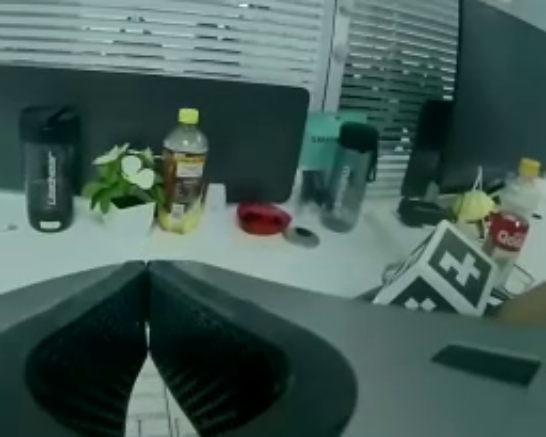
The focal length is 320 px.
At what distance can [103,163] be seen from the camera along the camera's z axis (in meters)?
0.404

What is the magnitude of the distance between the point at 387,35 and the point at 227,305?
2.511ft

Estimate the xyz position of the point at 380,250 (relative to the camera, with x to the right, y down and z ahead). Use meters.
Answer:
(0.190, 0.060, 0.626)

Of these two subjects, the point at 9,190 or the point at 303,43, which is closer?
the point at 9,190

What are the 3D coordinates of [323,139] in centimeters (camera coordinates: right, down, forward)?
(10.3, -15.0, 65.8)

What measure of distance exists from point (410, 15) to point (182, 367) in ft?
2.738

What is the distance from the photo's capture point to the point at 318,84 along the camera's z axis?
2.103 feet

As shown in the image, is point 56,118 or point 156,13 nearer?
point 56,118

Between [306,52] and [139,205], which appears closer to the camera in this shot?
[139,205]

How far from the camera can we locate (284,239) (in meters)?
0.594

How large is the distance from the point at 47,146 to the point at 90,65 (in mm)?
209

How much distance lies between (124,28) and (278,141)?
0.355 meters

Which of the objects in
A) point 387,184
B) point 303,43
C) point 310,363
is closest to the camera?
point 310,363

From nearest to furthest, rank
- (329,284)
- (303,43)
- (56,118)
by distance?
1. (56,118)
2. (329,284)
3. (303,43)

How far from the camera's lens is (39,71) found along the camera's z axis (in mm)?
370

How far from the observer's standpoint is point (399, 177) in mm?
846

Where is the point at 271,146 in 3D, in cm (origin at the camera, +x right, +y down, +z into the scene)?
(0.2, -13.1, 60.8)

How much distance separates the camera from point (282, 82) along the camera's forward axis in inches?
24.71

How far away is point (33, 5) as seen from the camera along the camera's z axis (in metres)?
0.360

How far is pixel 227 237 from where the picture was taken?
55.7 centimetres

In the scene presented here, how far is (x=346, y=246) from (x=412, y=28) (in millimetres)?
511

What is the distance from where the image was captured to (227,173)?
0.599 m

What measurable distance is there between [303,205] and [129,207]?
36.1 cm
